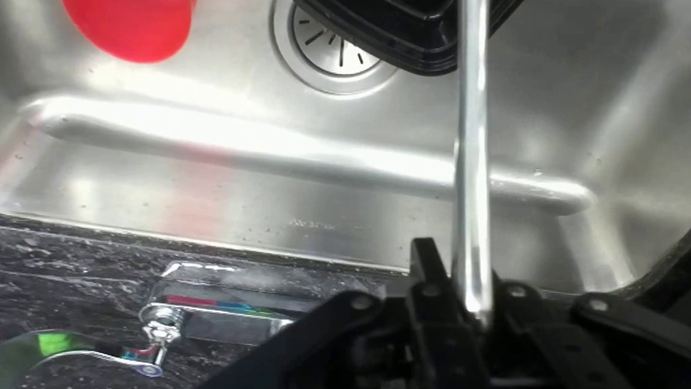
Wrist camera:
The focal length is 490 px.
### Estimate depth: the glossy black tray near (414,50).
About 0.363 m.

### How far does the camera sit from the spot at (19,61)?
It's about 0.406 m away.

### depth of the spot at (202,162)
It's about 0.453 m away.

### Give me the depth of the spot at (595,11).
The depth is 0.372 m.

